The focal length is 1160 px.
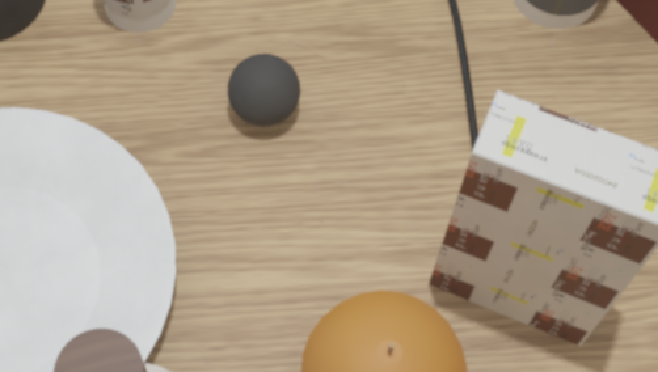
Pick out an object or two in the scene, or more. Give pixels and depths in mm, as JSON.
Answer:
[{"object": "box", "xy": [555, 218], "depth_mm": 520}]

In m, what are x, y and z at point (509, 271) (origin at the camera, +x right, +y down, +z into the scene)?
(0.091, 0.043, 0.590)

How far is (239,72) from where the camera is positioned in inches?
25.95

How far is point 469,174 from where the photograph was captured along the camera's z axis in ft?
1.698

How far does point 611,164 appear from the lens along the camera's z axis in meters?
0.499

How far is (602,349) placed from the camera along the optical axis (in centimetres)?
63.8

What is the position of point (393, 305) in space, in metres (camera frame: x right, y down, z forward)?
(0.032, 0.058, 0.570)

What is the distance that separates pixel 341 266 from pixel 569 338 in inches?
5.12

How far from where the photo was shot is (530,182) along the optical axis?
50.1 centimetres

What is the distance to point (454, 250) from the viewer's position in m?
0.596

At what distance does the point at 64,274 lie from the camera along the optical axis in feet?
2.099

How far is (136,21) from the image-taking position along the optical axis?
70.0 cm
